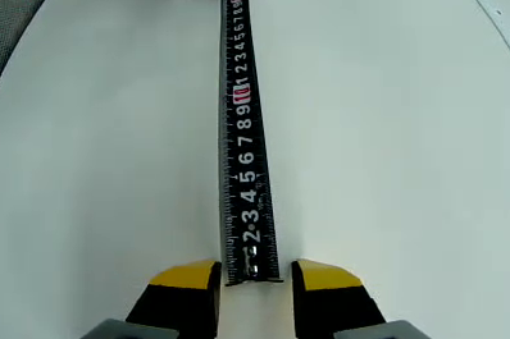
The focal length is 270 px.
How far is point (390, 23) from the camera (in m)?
0.20
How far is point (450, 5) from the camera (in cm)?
21.7
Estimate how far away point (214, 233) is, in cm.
13.1
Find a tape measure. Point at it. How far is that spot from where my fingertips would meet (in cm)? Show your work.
Where the fingertips would meet: pixel (255, 259), depth ≈ 12.5 cm
Tape measure: pixel (250, 242), depth ≈ 11.3 cm
Ahead = object depth - fingertip depth = 11.3 - 12.5 = -1.2 cm
Right of the fingertips ≈ -0.3 cm
Down from the fingertips ≈ -1.5 cm
Straight-line distance = √(ahead² + right² + down²) = √((-1.2)² + (-0.3)² + (-1.5)²) = 1.9 cm
